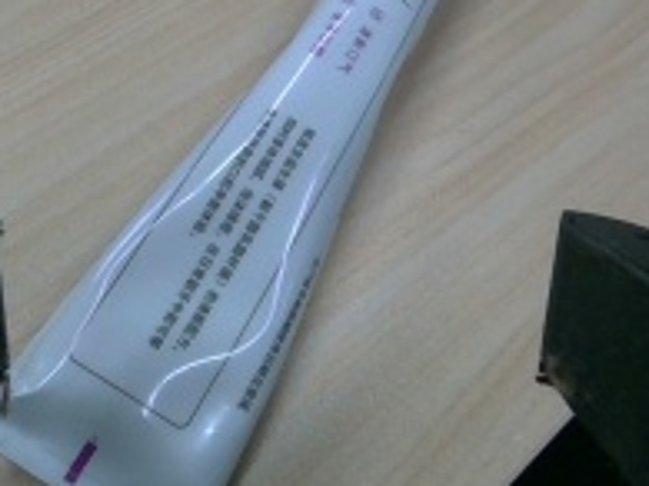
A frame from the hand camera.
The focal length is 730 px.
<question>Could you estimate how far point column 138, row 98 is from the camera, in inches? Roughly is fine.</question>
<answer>7 in</answer>
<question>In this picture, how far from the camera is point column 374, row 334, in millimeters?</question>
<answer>151 mm</answer>
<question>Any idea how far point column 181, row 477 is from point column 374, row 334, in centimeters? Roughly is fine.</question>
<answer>5 cm</answer>
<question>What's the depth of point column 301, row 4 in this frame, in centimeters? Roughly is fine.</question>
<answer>20 cm</answer>
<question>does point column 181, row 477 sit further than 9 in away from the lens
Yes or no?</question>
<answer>no</answer>
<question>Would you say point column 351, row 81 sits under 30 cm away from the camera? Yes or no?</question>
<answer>yes</answer>
